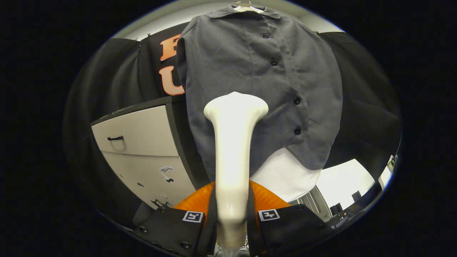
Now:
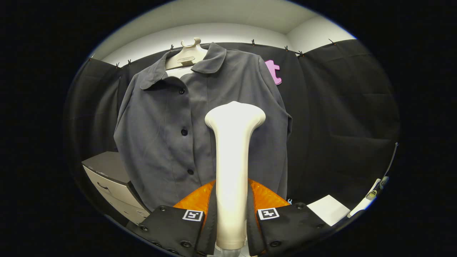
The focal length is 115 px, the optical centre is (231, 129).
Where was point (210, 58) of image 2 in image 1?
[270, 12]
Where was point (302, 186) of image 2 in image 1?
hidden
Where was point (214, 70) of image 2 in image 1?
[276, 17]
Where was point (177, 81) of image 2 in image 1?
[256, 15]
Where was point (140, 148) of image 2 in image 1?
[216, 48]
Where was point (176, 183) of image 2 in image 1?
[258, 75]
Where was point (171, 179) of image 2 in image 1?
[254, 71]
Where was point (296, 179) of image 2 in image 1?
hidden
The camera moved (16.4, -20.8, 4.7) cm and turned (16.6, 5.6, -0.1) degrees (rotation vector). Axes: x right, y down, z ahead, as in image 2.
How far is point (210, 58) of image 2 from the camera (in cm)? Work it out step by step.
Match in image 1: (270, 12)
Lens distortion: too large to triangulate
Estimated depth ≈ 22.2 cm
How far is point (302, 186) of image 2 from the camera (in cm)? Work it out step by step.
Match in image 1: hidden, so can't triangulate
Estimated depth ≈ 87.1 cm
